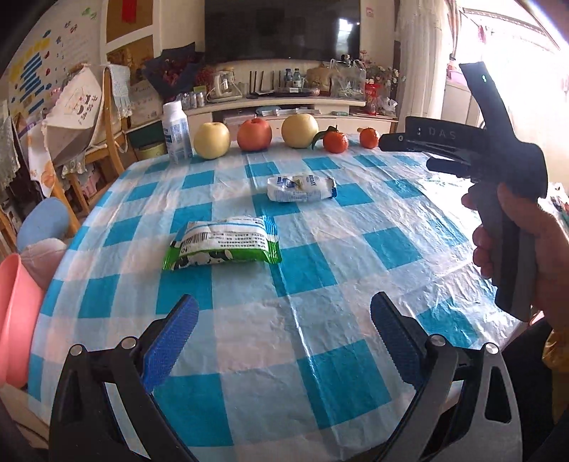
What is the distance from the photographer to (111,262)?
0.20 m

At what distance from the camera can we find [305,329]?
15.8 cm

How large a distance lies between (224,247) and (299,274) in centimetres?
7.3

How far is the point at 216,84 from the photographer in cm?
109.1

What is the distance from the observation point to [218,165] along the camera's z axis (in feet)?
1.29

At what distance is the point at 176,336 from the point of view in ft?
0.27

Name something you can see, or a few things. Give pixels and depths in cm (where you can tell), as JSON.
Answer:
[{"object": "red apple", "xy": [255, 134], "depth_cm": 40.9}, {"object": "blue stool", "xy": [42, 220]}, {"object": "blue checked tablecloth", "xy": [302, 270], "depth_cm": 20.4}, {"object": "white bottle", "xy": [176, 130], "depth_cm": 37.3}, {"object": "pink bin", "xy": [11, 319]}]

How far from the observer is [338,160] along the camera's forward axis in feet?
1.33

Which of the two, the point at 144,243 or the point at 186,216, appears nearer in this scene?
the point at 144,243

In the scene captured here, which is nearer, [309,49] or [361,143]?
[361,143]

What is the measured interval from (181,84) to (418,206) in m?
1.51

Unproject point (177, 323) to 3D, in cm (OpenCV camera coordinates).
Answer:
(-4.9, 3.9, 8.4)

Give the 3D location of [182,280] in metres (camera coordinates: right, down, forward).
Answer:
(-0.099, 0.044, 0.191)

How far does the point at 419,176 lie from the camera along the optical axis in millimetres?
368

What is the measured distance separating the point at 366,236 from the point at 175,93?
1494 millimetres

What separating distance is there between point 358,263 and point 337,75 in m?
1.66

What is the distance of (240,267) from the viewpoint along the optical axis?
20.7 cm

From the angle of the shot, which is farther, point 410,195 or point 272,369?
point 410,195
